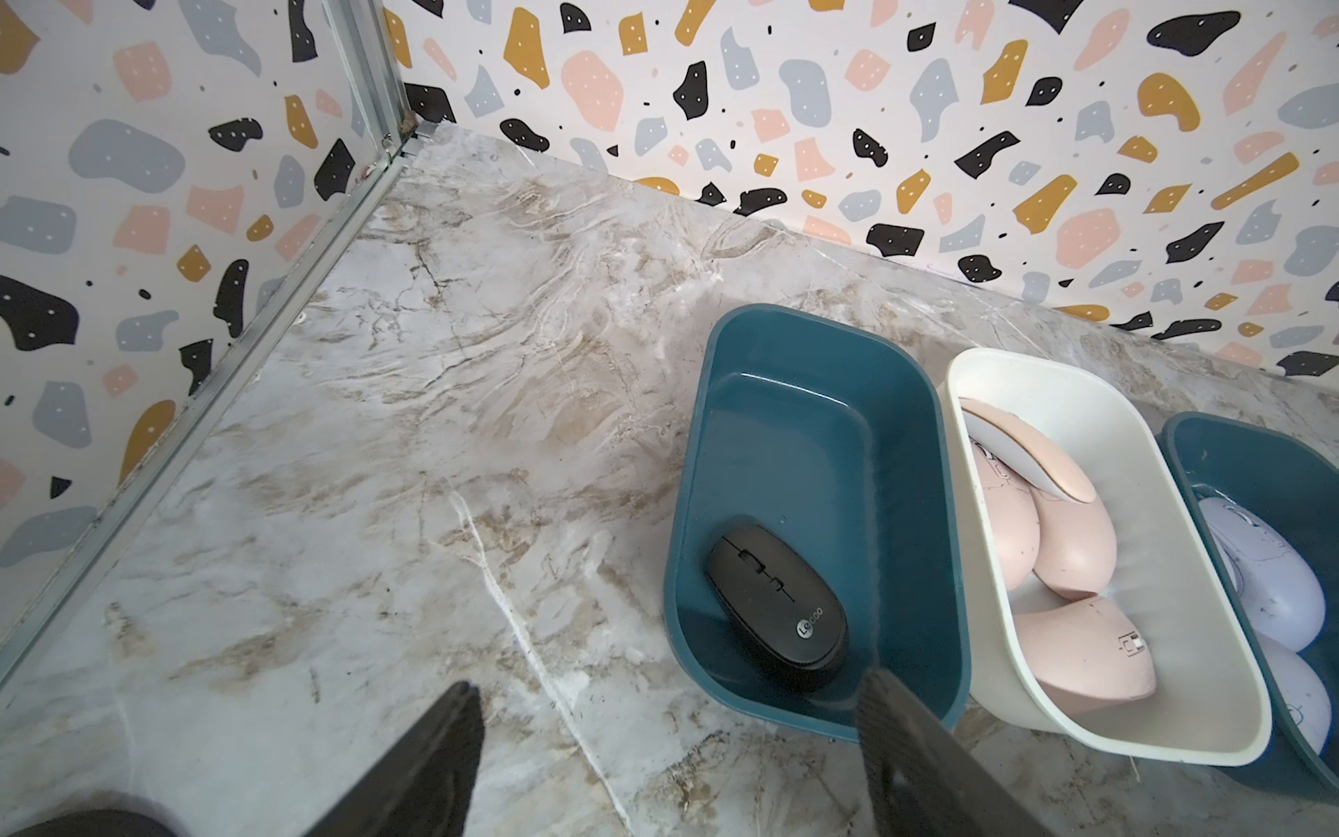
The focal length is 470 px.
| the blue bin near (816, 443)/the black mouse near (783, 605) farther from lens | The blue bin |
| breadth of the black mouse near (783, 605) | 6 cm |
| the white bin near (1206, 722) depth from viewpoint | 27 cm |
